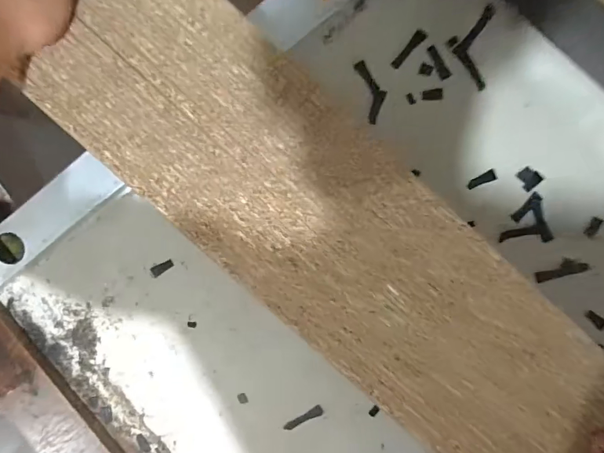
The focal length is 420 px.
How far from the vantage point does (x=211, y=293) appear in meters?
0.445

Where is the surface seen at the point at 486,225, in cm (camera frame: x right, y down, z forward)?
(19.0, -0.1, 43.4)

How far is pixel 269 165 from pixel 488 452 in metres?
0.299

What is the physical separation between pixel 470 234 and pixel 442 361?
4.21 inches

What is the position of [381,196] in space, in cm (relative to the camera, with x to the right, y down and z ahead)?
(6.2, -2.4, 33.1)

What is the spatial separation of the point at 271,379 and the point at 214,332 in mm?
81

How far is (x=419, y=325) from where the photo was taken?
1.125 feet

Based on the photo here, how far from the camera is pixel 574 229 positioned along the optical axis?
0.429 metres

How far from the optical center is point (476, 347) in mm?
342

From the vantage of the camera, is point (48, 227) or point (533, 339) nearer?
point (533, 339)

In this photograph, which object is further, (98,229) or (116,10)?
(98,229)

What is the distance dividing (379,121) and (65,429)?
480 millimetres

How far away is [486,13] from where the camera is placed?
406 millimetres

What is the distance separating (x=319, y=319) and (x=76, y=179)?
28.1cm

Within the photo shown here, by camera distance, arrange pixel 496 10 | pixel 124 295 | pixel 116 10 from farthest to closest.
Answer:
pixel 124 295 > pixel 496 10 > pixel 116 10

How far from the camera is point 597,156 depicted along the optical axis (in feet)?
1.365

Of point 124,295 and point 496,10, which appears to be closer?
point 496,10

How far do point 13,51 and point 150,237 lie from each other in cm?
20.7

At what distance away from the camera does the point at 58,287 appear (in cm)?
45.6

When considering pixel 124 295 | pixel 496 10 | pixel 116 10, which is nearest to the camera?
pixel 116 10

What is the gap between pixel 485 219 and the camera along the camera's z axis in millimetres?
433

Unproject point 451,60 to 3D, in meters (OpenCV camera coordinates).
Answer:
(0.146, -0.162, 0.411)

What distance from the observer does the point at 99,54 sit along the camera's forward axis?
1.059ft
